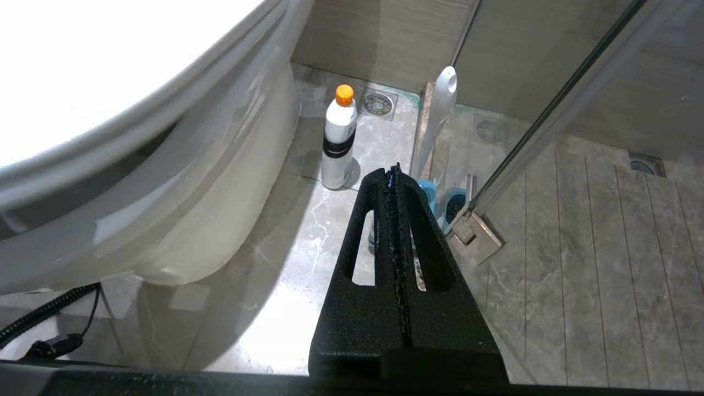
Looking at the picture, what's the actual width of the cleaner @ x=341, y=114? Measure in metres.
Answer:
0.060 m or so.
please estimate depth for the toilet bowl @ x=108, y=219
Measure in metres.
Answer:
That's 0.315 m.
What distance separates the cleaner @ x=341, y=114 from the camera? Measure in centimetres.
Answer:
The camera is 63.2 cm from the cleaner @ x=341, y=114.
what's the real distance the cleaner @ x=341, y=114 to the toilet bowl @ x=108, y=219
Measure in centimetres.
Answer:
Around 41.0 cm, point to point.
